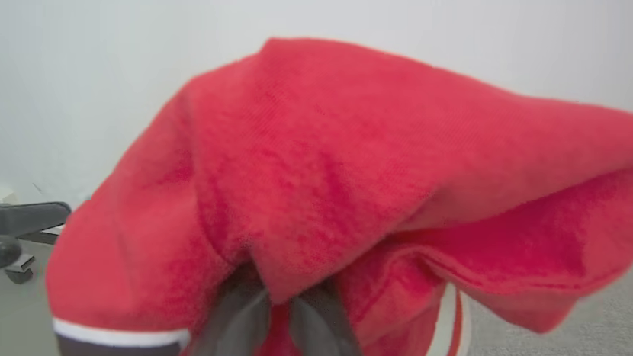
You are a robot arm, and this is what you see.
I want to know how far pixel (17, 272) is from pixel (16, 108). I need it in mm.
=> Roughly 386 mm.
the camera and pixel (16, 108) less than 320 mm apart? (Y/N)
=> N.
From this vantage point, how far off is pixel (17, 272)? I need it in mm.
=> Around 799 mm.
Which has the larger distance to the camera, pixel (4, 222) or pixel (21, 46)?
=> Pixel (21, 46).
Estimate how far from the lens pixel (67, 123) is. I need it in mm.
=> 752 mm, roughly.
